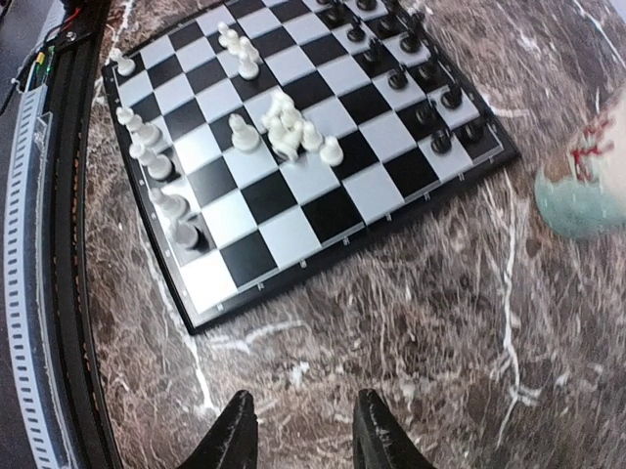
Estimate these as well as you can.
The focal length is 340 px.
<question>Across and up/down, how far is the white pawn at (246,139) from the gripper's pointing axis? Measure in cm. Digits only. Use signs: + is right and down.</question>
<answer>[-4.2, -5.0]</answer>
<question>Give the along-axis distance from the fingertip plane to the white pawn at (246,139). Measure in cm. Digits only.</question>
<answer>17.5</answer>
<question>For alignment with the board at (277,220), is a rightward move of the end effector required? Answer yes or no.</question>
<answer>no</answer>
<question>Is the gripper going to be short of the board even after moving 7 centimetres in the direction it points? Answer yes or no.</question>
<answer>yes</answer>
